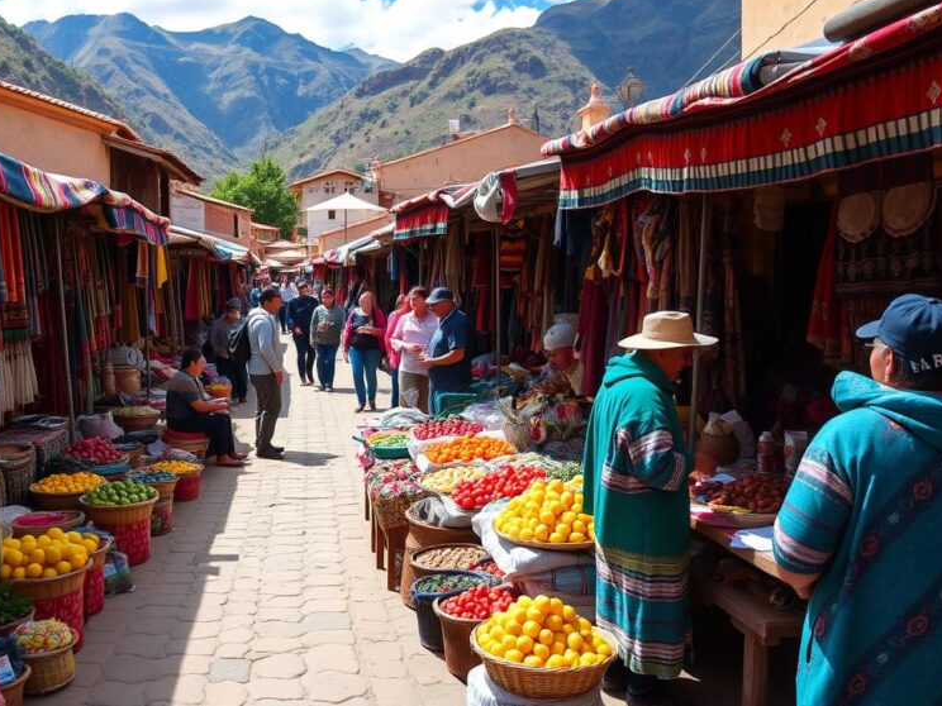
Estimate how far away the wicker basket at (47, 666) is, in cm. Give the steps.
Edges: (26, 664), (76, 664)
True span ~ 26.2 cm
Span in the image = 76 - 26 = 50 px
Focal length ~ 870 px
Distance = focal length * true span / span in the image = 870 * 26.2 / 50 = 455.9 cm
